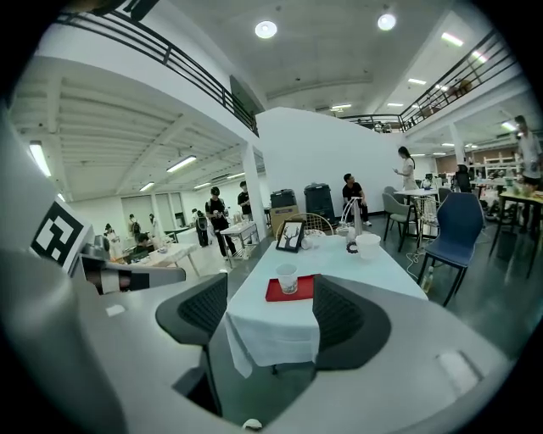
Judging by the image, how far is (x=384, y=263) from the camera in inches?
15.71

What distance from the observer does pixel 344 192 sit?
277.9 cm

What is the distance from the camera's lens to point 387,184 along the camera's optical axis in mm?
2660

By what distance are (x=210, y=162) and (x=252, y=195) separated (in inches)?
80.54

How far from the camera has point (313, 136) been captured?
3009 mm

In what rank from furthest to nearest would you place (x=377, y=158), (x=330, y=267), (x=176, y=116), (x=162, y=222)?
(x=162, y=222), (x=377, y=158), (x=176, y=116), (x=330, y=267)

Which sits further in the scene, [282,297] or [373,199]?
[373,199]

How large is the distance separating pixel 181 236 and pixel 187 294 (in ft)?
16.88

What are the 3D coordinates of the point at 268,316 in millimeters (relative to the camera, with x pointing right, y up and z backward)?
(-5, -299, -317)

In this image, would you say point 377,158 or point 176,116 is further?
point 377,158

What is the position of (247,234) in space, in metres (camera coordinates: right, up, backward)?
(-0.448, -0.395, -2.462)

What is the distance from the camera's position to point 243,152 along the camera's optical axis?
2.98m

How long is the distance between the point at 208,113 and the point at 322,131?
9.085 ft

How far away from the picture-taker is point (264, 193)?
15.564 feet

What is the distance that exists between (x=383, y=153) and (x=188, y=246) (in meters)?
4.92

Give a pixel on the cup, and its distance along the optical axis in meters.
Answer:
(288, 279), 0.373 meters

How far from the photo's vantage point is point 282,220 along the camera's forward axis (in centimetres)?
285.4

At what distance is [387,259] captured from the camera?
41.0 cm
